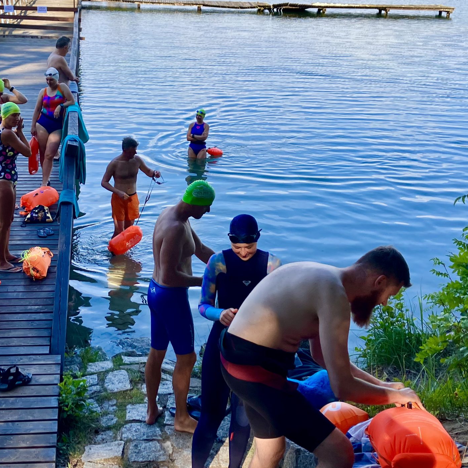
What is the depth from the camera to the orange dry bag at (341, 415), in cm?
466.4
